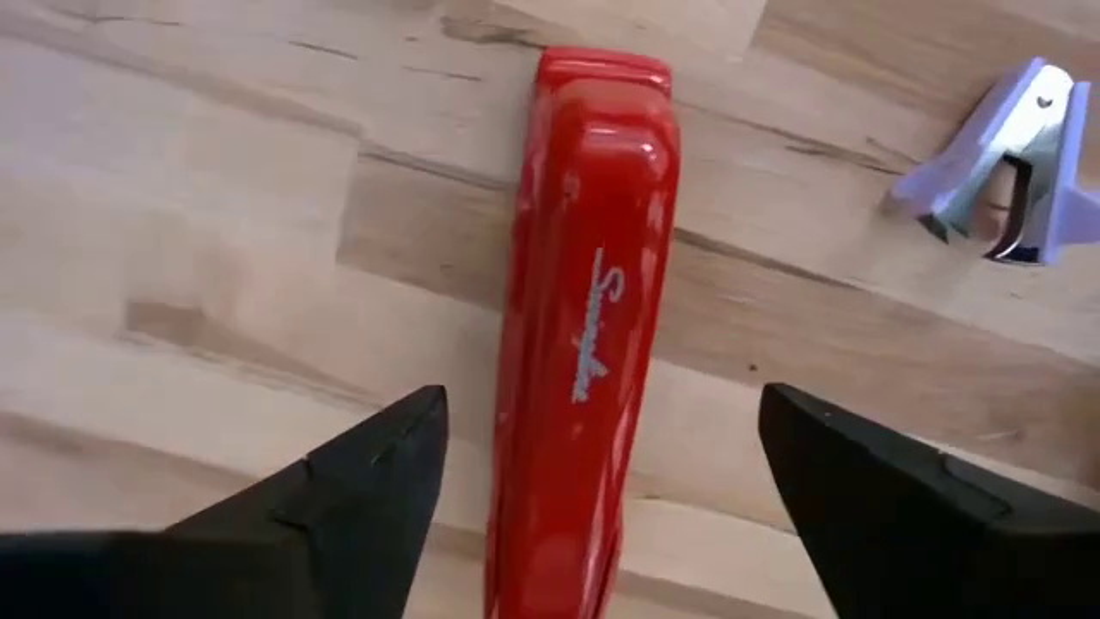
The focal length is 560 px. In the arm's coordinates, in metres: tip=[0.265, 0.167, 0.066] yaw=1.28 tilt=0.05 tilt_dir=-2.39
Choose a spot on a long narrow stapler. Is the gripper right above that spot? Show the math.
Long narrow stapler: at (578, 327)
Going straight down, the gripper lands at: (611, 369)
Error right in the picture ≈ -0.008 m
Error up in the picture ≈ 0.010 m
Picture right, in the arm's axes = (cos(yaw), sin(yaw)) = (cos(1.28), sin(1.28)) = (0.287, 0.958)
Picture up, in the arm's axes = (-sin(yaw), cos(yaw)) = (-0.958, 0.287)
Move = error right × picture right + error up × picture up = -0.008 × (0.287, 0.958) + 0.010 × (-0.958, 0.287) = (-0.012, -0.005) m
New position = tip + move = (0.265, 0.167) + (-0.012, -0.005) = (0.253, 0.162) m
Distance to move = √((-0.012)² + (-0.005)²) = 0.013 m
Lined up (within 0.02 m)? 0.013 < 0.02, so yes
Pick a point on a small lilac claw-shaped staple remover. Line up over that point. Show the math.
Small lilac claw-shaped staple remover: at (994, 153)
Going straight down, the gripper lands at: (611, 369)
Error right in the picture ≈ 0.108 m
Error up in the picture ≈ 0.045 m
Picture right, in the arm's axes = (cos(yaw), sin(yaw)) = (cos(1.28), sin(1.28)) = (0.287, 0.958)
Picture up, in the arm's axes = (-sin(yaw), cos(yaw)) = (-0.958, 0.287)
Move = error right × picture right + error up × picture up = 0.108 × (0.287, 0.958) + 0.045 × (-0.958, 0.287) = (-0.012, 0.116) m
New position = tip + move = (0.265, 0.167) + (-0.012, 0.116) = (0.253, 0.283) m
Distance to move = √((-0.012)² + 0.116²) = 0.117 m
Lined up to begin with (within 0.02 m)? 0.117 ≥ 0.02, so no
